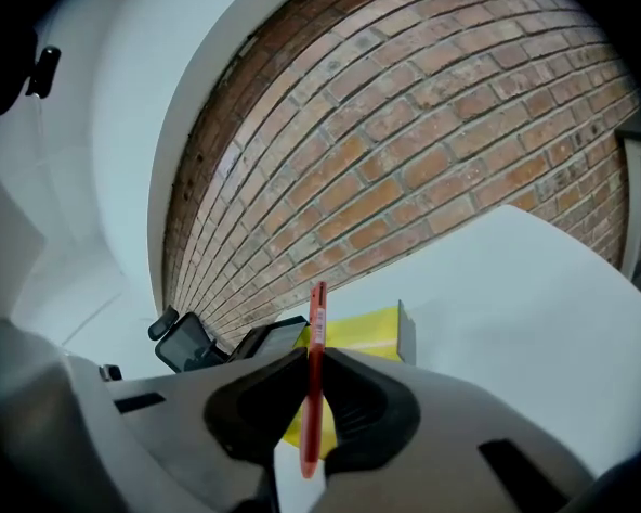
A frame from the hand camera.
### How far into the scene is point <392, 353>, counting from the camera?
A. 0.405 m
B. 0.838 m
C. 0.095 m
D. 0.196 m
D.

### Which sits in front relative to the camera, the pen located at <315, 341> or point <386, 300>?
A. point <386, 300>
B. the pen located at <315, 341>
B.

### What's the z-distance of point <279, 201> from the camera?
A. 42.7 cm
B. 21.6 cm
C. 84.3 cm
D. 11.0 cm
A.

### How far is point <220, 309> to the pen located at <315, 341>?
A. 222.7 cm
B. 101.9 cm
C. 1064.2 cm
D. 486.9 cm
B.

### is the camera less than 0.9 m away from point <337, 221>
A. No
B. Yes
B.

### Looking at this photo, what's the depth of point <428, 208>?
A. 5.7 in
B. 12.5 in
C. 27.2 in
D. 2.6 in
B.

